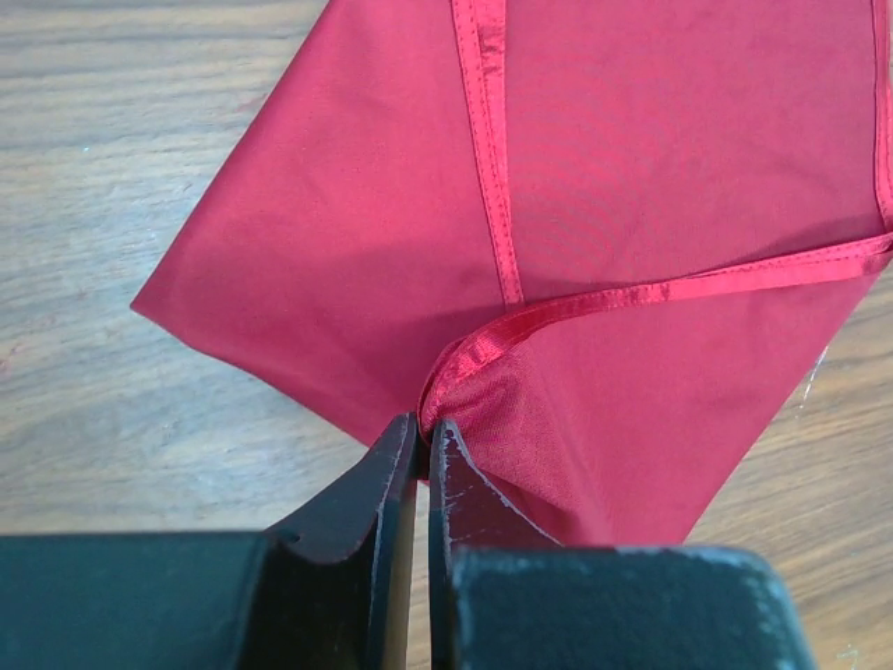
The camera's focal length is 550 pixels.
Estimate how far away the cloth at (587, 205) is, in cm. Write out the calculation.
Physical span ≈ 25.7 cm
Endpoints: (314, 27), (817, 355)
Span in pixels = sqrt((817 - 314)^2 + (355 - 27)^2) = 600 px
Depth = focal length * physical span / span in pixels = 550 * 25.7 / 600 = 23.6 cm
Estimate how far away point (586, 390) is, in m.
0.231
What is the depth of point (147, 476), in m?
0.209
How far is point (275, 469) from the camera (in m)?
0.218
